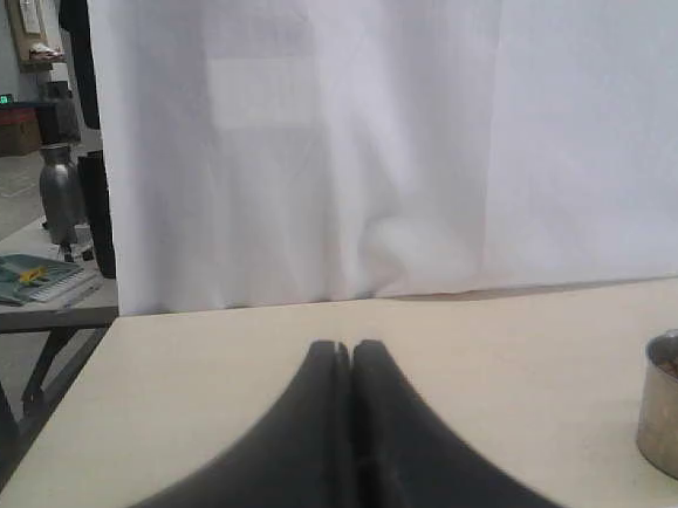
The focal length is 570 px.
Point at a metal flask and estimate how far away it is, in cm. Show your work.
Position in the image: (61, 196)
Endpoints: (51, 145), (71, 242)
Size in the image = sqrt((71 - 51)^2 + (242 - 145)^2) = 99 px
Real size ≈ 15.4 cm
Distance from the camera = focal length * real size / size in the image = 570 * 15.4 / 99 = 88.7 cm
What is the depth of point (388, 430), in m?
0.08
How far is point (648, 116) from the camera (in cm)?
67.1
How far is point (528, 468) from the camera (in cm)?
42.6
